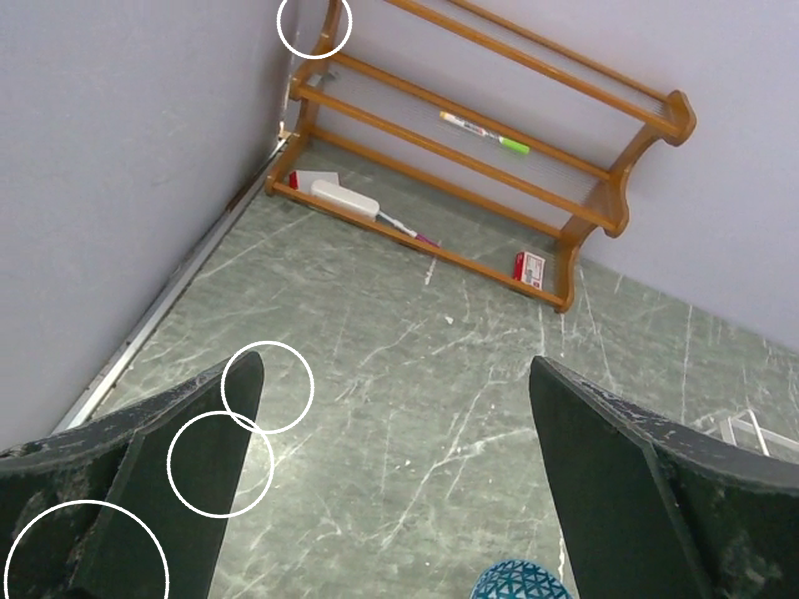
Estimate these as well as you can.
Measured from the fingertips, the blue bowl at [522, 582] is 16.0 in away.
